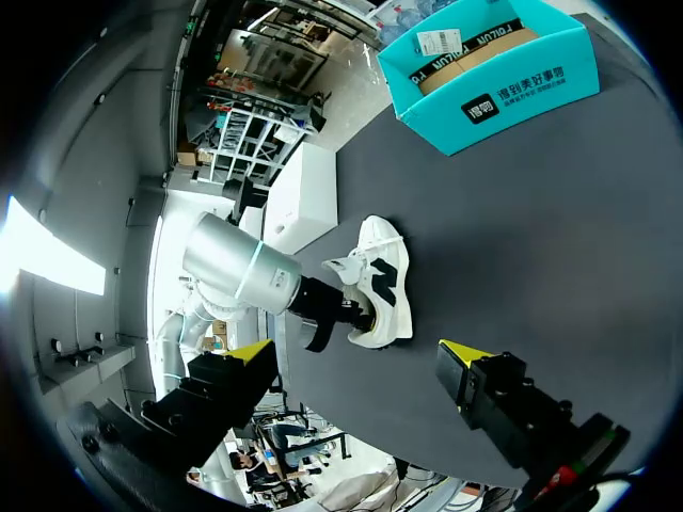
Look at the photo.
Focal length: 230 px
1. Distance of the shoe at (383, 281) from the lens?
438 millimetres.
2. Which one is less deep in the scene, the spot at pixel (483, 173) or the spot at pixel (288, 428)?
The closer one is the spot at pixel (483, 173).
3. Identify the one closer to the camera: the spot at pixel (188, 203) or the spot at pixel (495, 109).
The spot at pixel (495, 109) is in front.
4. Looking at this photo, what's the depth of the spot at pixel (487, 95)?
233 millimetres or so.
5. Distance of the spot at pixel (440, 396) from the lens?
Close to 360 millimetres.
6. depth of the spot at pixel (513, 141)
That's 286 millimetres.
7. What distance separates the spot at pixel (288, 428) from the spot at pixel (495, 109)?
My estimate is 3231 millimetres.
